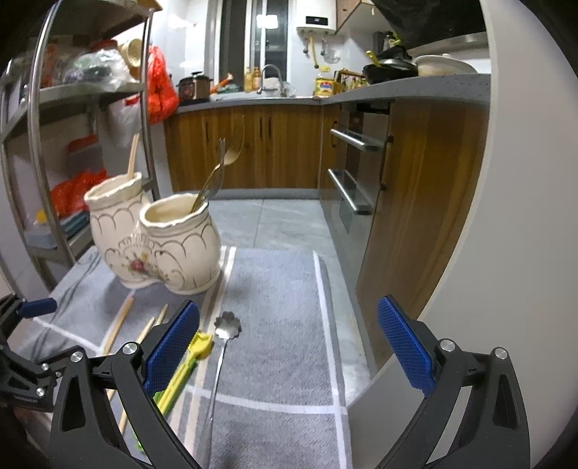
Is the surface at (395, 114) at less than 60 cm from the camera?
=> yes
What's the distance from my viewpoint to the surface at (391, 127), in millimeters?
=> About 473 mm.
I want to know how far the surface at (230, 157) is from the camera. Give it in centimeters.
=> The surface at (230, 157) sits about 22.7 cm away.
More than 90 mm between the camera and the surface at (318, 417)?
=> yes
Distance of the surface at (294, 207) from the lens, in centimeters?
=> 163.2 cm from the camera.
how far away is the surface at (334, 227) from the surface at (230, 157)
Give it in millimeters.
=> I get 1037 mm.
